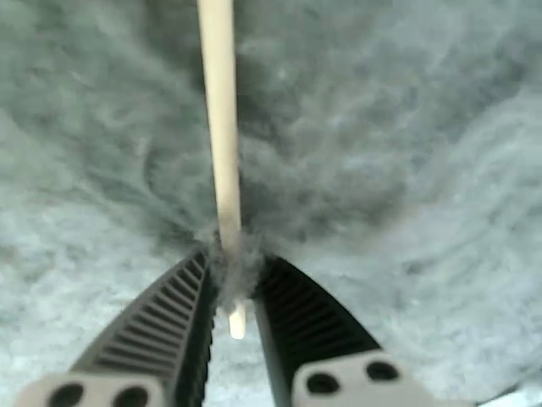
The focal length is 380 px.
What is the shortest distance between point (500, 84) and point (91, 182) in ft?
0.298

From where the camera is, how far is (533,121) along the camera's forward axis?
0.089 metres

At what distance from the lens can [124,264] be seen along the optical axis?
0.361 ft

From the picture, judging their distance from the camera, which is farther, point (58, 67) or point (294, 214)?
point (294, 214)

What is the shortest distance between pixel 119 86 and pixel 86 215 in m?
0.038

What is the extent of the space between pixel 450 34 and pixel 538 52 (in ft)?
0.068

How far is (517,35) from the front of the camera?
73mm

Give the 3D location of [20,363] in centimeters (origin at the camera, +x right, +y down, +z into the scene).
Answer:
(-9.7, 6.1, 14.8)

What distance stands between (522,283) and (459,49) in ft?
0.382

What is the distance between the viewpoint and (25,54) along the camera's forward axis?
0.065 metres

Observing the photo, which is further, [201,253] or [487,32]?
[201,253]

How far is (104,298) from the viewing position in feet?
0.400

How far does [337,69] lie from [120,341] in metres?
0.074

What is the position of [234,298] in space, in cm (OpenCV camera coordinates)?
(-1.1, 2.7, 11.4)

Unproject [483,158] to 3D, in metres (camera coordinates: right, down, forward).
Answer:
(0.053, -0.012, 0.096)

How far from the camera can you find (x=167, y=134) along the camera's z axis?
0.261ft

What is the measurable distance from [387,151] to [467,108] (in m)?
0.019

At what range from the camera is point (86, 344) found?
0.471 ft

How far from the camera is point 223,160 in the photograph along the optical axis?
3.24 inches

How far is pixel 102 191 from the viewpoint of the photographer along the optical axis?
89 mm

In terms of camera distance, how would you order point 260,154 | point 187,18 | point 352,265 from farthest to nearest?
point 352,265, point 260,154, point 187,18

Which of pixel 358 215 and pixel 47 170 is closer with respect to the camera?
pixel 47 170

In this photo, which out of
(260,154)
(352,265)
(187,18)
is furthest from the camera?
(352,265)
